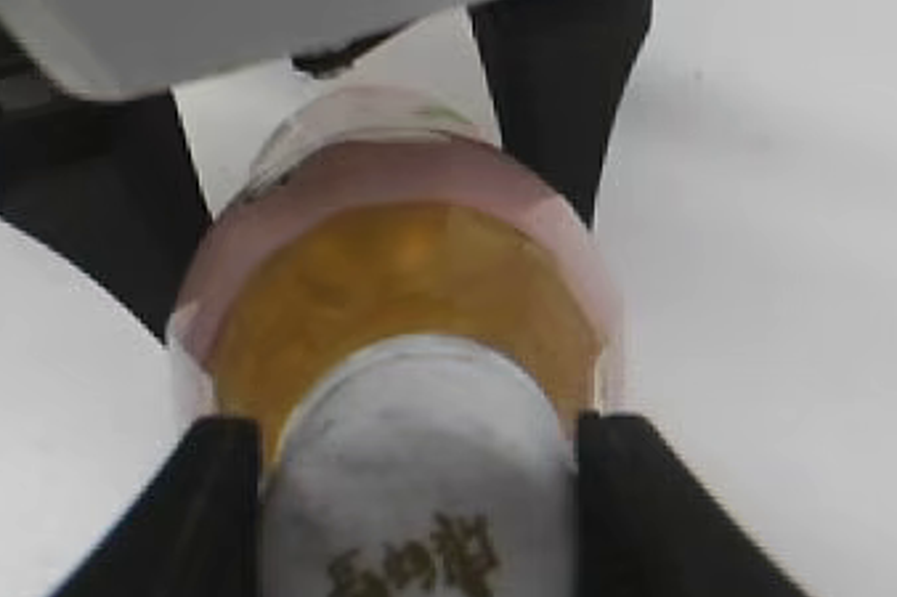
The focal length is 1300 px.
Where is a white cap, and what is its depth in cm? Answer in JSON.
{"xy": [420, 510], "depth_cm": 10.3}
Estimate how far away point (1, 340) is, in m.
0.314
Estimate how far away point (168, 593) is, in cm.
8.7
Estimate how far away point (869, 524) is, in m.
0.354
